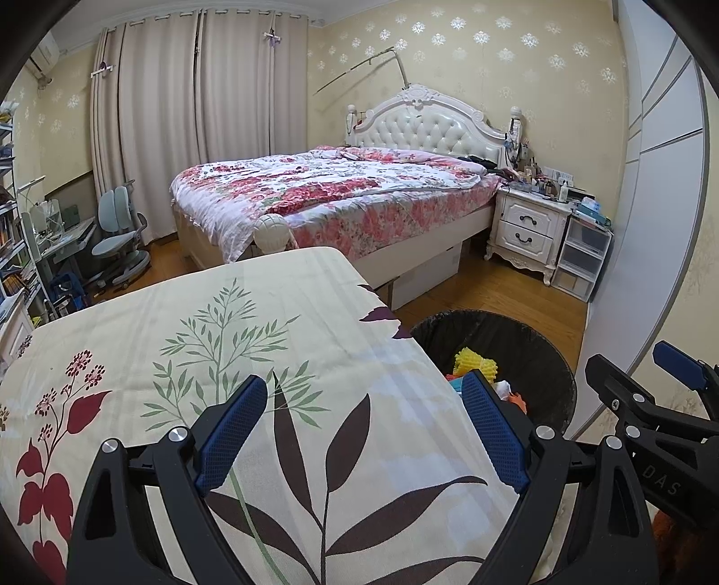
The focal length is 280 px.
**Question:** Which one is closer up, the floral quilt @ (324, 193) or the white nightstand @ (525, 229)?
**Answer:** The floral quilt.

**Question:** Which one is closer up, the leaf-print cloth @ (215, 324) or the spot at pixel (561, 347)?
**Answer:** The leaf-print cloth @ (215, 324).

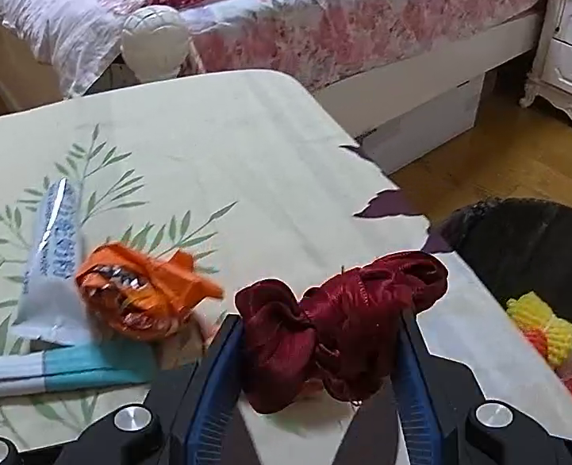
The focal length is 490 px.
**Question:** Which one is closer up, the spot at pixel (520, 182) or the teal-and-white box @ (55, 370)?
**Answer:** The teal-and-white box @ (55, 370).

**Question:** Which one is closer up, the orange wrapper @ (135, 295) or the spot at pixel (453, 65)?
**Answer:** The orange wrapper @ (135, 295).

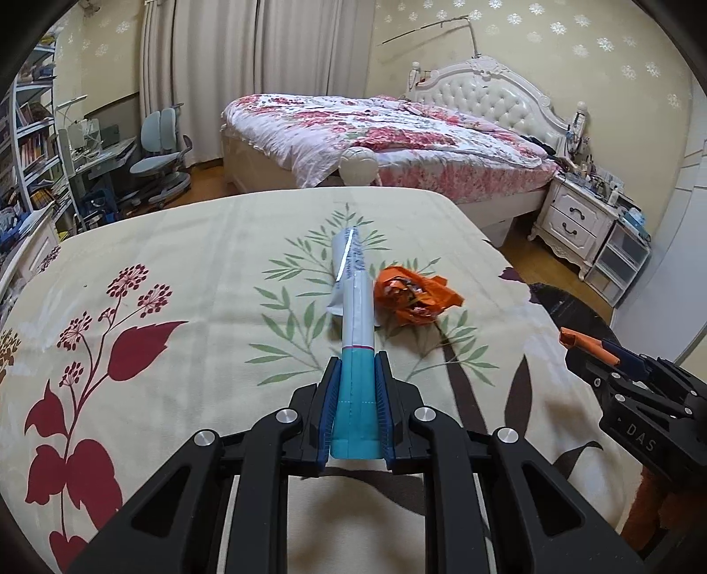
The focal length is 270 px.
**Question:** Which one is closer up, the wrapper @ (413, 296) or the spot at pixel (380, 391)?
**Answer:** The spot at pixel (380, 391).

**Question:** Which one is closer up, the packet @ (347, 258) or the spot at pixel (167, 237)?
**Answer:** The packet @ (347, 258).

